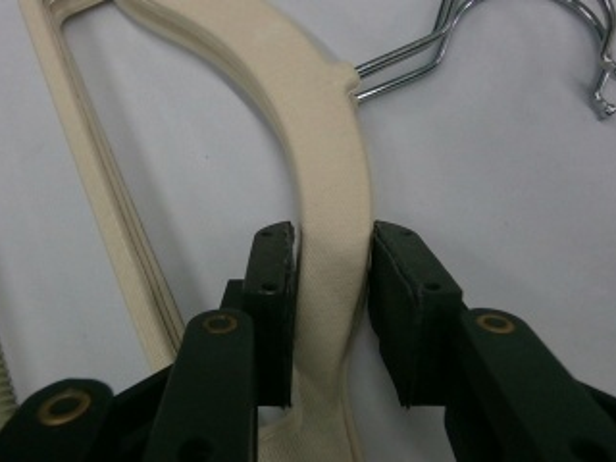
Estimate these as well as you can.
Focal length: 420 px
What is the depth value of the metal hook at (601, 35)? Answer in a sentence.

I'd say 124 millimeters.

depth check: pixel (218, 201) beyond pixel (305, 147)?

yes

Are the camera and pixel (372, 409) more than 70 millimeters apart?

yes

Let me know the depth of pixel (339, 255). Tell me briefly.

Close to 90 millimeters.

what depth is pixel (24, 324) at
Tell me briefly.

113 millimeters, roughly.

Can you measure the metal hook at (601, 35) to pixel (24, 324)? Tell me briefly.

Straight line: 185 millimeters.

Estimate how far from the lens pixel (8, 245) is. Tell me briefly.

118 millimeters.

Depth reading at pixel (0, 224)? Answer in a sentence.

It's 120 millimeters away.

